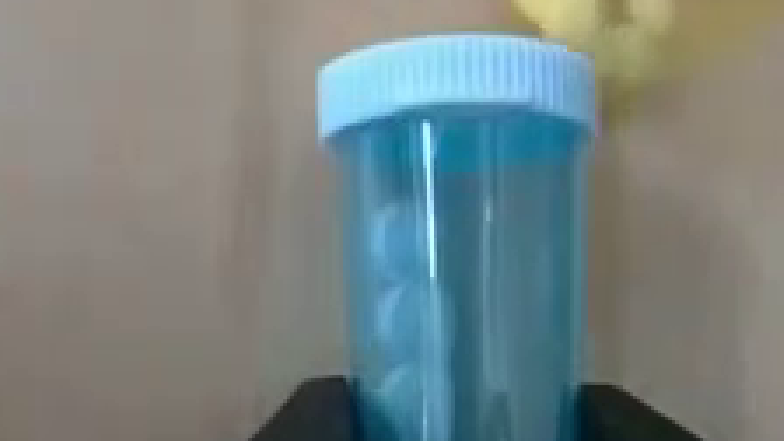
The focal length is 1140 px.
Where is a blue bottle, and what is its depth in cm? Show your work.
Pixel: (456, 393)
Opposite edges: (357, 415), (574, 414)
Size in pixels = √((574 - 357)² + (415 - 414)²) = 217 px
Real size ≈ 1.8 cm
Depth = focal length × real size / size in pixels = 1140 × 1.8 / 217 = 9.5 cm
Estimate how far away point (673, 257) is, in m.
0.126
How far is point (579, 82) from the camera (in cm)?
9.7
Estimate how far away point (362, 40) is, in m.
0.118
